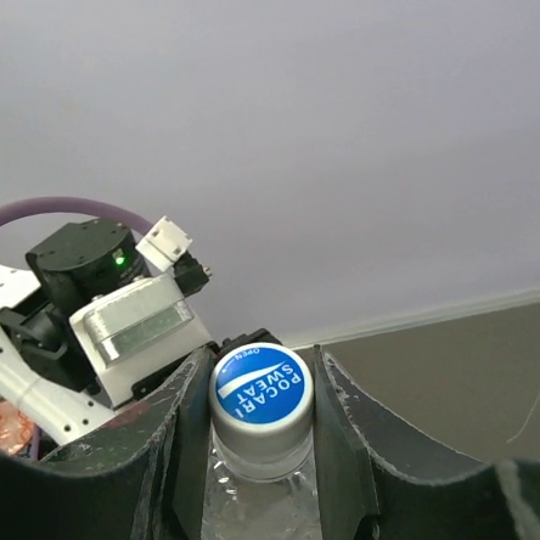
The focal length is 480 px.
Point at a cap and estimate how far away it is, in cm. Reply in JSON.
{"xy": [260, 392], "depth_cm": 12.6}
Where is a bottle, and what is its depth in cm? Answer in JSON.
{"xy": [258, 440], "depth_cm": 12.3}
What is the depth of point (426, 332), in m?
0.78
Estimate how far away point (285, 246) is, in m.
0.76
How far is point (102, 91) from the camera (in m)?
0.59
